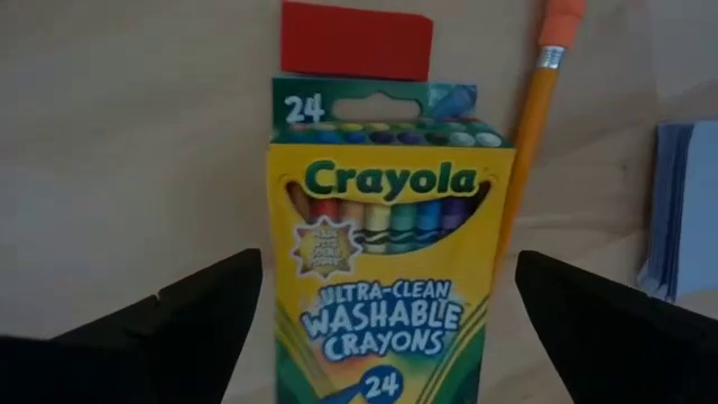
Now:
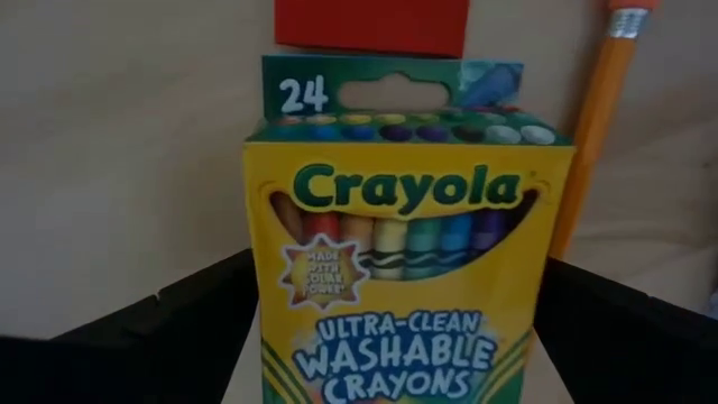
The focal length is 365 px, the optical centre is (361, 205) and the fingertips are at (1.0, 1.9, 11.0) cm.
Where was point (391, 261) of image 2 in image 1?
[378, 238]
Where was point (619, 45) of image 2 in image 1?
[546, 73]
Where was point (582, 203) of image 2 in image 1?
[524, 196]
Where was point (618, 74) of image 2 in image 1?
[546, 95]
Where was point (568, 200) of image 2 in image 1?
[512, 193]
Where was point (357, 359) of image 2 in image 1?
[351, 321]
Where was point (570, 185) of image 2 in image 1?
[513, 178]
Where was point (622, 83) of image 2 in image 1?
[549, 102]
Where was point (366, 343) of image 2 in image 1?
[359, 307]
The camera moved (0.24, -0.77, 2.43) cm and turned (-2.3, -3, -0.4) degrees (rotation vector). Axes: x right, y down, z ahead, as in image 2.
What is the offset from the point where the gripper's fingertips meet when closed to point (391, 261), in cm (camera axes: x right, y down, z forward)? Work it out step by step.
Match in image 1: (378, 238)
Lens distortion: small
With the camera's turn undone = (378, 238) rotated by (2.3, 3, 0.4) degrees = (397, 224)
Shift in y = 224 - 261 = -37 px
Pixels from centre = 224 - 205 = 19 px
Depth = (focal length * move down - pixels from centre * move ahead) / shift = (365 * (-0.77) - 19 * 2.43) / (-37) = (-281.05 - 46.17) / (-37) = -327.22 / (-37) = 8.8 cm
Right of the camera = (x - centre x) * depth / focal length = (391 - 361) * 8.8 / 365 = 0.7 cm
Down from the camera = (y - centre y) * depth / focal length = (261 - 205) * 8.8 / 365 = 1.4 cm
Offset = (right, down, depth) - fingertips = (0.7, 1.4, 8.8) - (1.0, 1.9, 11.0) = (-0.3, -0.5, -2.2) cm
Between the fingers? maybe
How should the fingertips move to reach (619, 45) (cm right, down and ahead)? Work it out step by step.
Match in image 1: (546, 73)
Lens distortion: small
With the camera's turn undone = (546, 73) rotated by (2.3, 3, 0.4) degrees = (575, 53)
Shift in x = 575 - 619 = -44 px
Pixels from centre = 575 - 361 = 214 px
Depth = (focal length * move right - pixels from centre * move ahead) / shift = (365 * 0.24 - 214 * 2.43) / (-44) = (87.6 - 520.02) / (-44) = -432.42 / (-44) = 9.8 cm
Right of the camera ≈ 7.1 cm
Down from the camera ≈ -4.4 cm
Offset = (right, down, depth) - fingertips = (7.1, -4.4, 9.8) - (1.0, 1.9, 11.0) = (6.1, -6.3, -1.2) cm
Between the fingers? no
